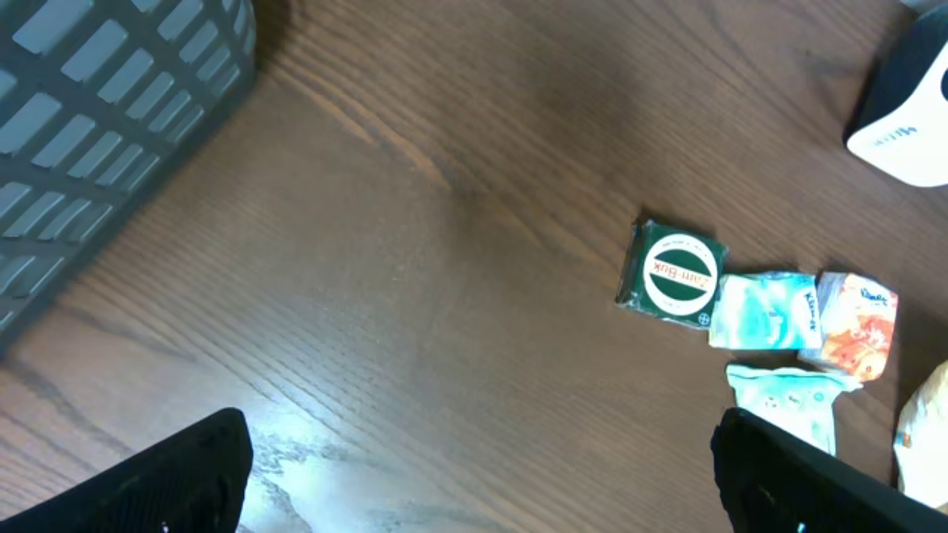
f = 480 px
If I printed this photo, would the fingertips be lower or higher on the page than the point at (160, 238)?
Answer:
The fingertips are lower in the photo.
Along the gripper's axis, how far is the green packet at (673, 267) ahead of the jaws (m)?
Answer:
About 0.226 m.
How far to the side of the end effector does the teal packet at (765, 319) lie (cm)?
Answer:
20.0 cm to the right to line up with the teal packet at (765, 319).
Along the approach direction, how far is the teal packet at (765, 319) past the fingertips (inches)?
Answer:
Around 8.4 in to go.
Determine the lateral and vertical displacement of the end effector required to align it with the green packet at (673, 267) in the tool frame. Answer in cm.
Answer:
In the gripper's frame, pointing the fingers straight at the green packet at (673, 267) calls for a shift of 13.4 cm to the right and 7.3 cm down.
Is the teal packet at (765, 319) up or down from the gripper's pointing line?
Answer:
To aim directly at the teal packet at (765, 319), the end effector must shift, in its own frame, down.
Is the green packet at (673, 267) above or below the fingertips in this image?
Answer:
In the image, the green packet at (673, 267) is above the fingertips.
